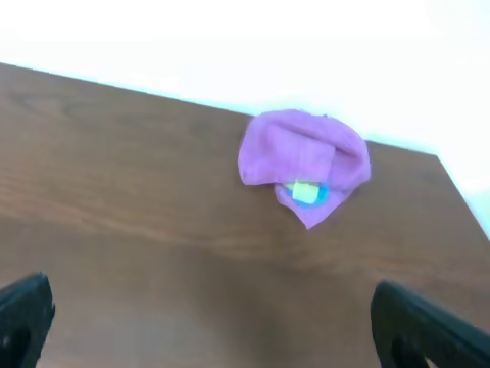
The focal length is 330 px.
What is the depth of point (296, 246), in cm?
49.0
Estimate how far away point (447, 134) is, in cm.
72.5
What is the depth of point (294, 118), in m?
0.596
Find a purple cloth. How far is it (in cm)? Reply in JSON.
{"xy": [301, 147], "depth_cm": 53.7}
